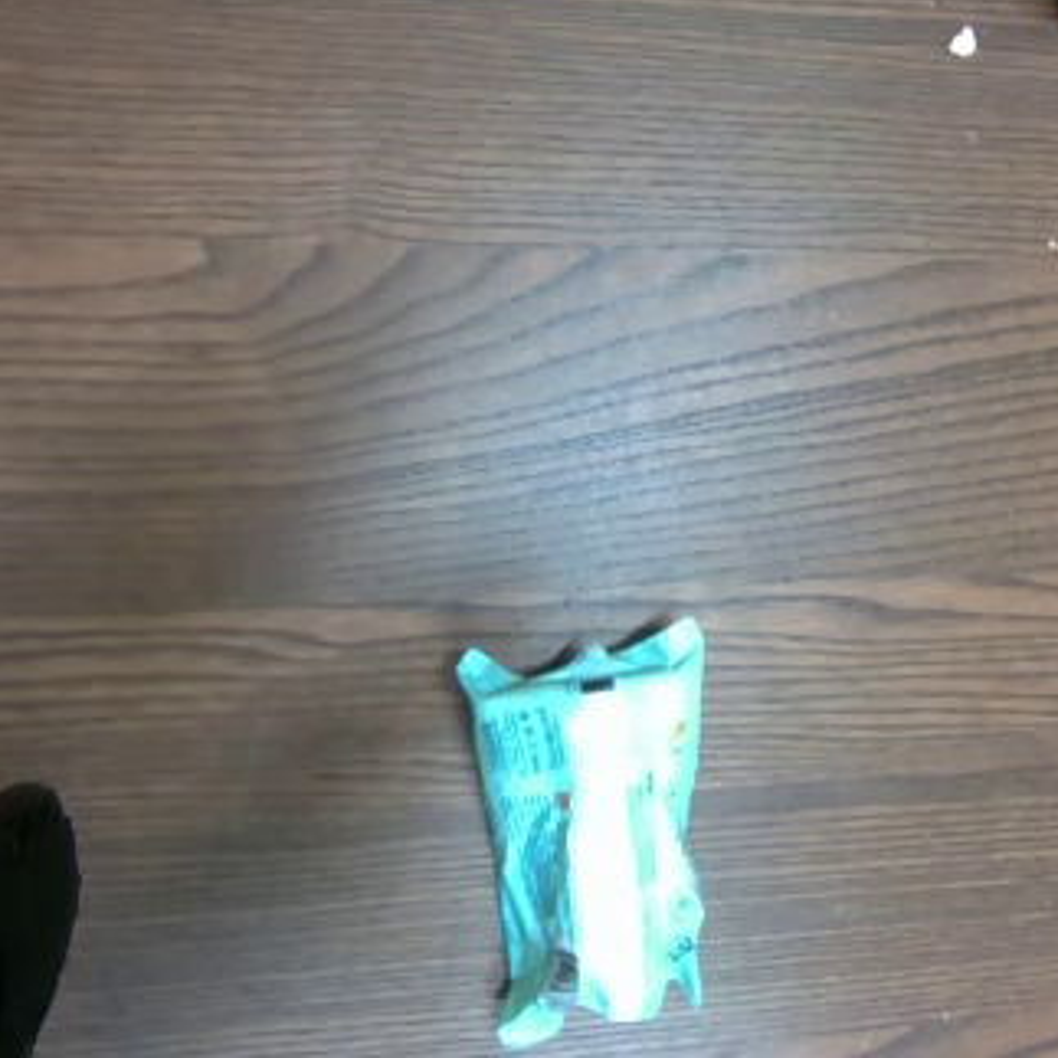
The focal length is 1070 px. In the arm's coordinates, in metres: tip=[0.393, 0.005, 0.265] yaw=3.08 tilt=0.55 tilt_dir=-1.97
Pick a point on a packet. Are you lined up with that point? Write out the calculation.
Packet: pixel (584, 728)
Where the gripper would land: (457, 620)
Gap right in the picture ≈ 0.038 m
Gap up in the picture ≈ -0.031 m
Picture right, in the arm's axes = (cos(yaw), sin(yaw)) = (cos(3.08), sin(3.08)) = (-0.998, 0.062)
Picture up, in the arm's axes = (-sin(yaw), cos(yaw)) = (-0.062, -0.998)
Move = gap right * picture right + gap up * picture up = 0.038 * (-0.998, 0.062) + (-0.031) * (-0.062, -0.998) = (-0.036, 0.033) m
New position = tip + move = (0.393, 0.005) + (-0.036, 0.033) = (0.357, 0.038) m
Length of the move = sqrt((-0.036)^2 + 0.033^2) = 0.049 m
Lined up (within 0.02 m)? 0.049 >= 0.02, so no
